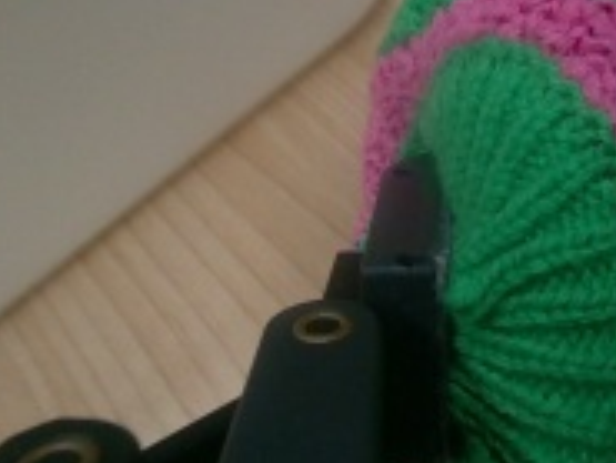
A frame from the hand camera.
What's the distance from my viewpoint to the bunched green-and-pink sock located at 574,131? (Unit: cm)
Answer: 7.4 centimeters
What's the distance from my viewpoint to the surface at 477,121? (Unit: cm)
Answer: 8.2 centimeters
What's the distance from my viewpoint to the surface at 284,8? (Unit: cm)
Answer: 16.4 centimeters
